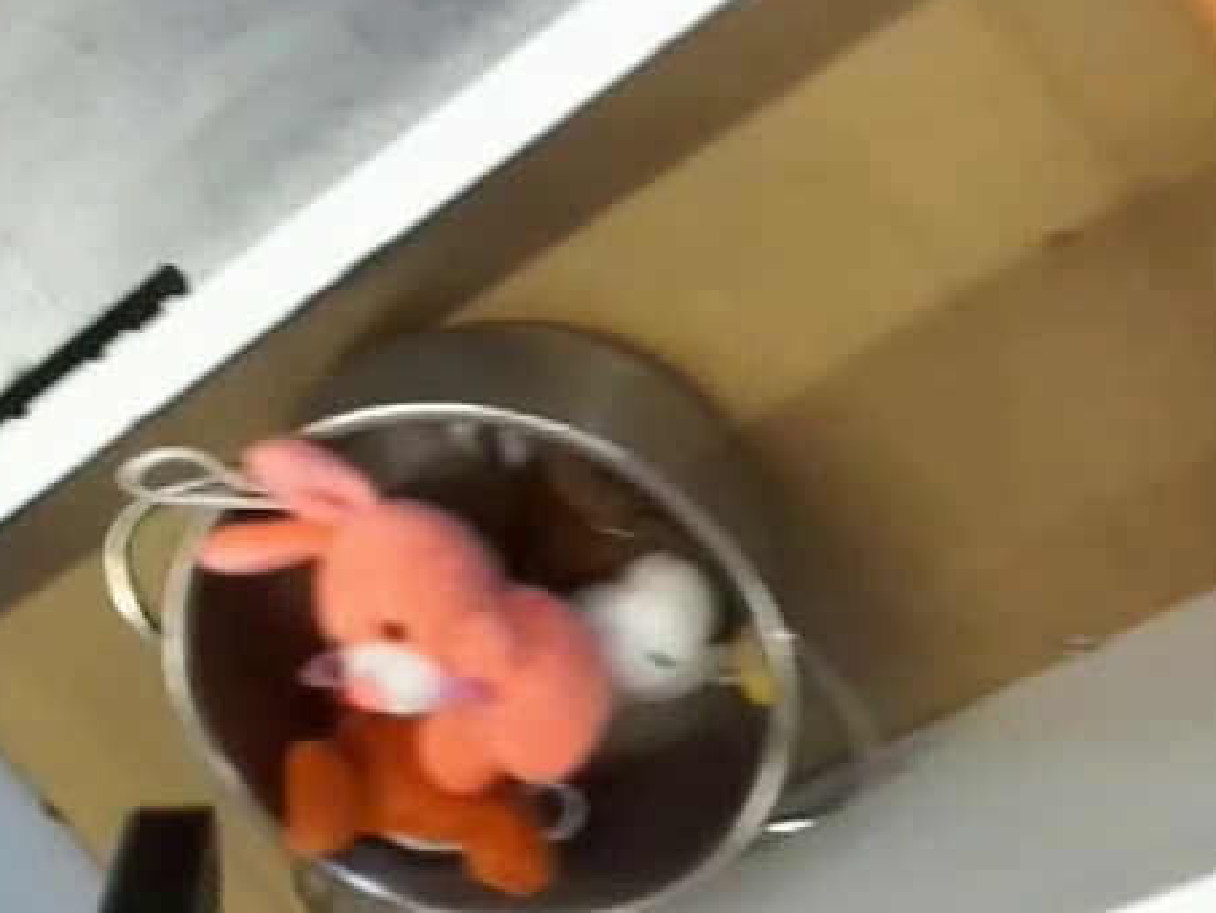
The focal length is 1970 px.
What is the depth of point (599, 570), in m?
0.394
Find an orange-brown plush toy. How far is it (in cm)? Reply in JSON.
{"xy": [363, 793], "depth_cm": 40.9}
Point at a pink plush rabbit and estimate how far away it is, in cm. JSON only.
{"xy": [471, 659], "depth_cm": 37.3}
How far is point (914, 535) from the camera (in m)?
0.399
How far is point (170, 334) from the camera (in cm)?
35.0
